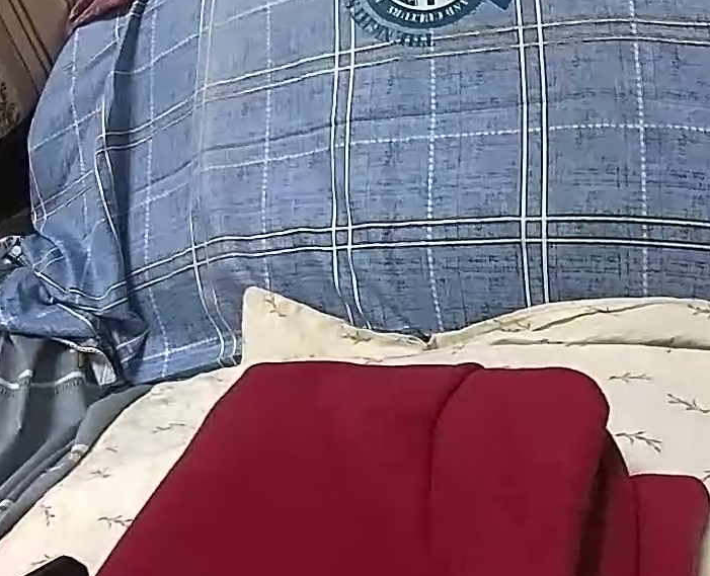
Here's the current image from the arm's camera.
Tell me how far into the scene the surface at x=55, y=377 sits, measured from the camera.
roughly 21.7 in
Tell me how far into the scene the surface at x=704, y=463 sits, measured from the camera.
roughly 9.6 in
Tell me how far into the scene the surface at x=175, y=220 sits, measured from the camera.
roughly 23.1 in
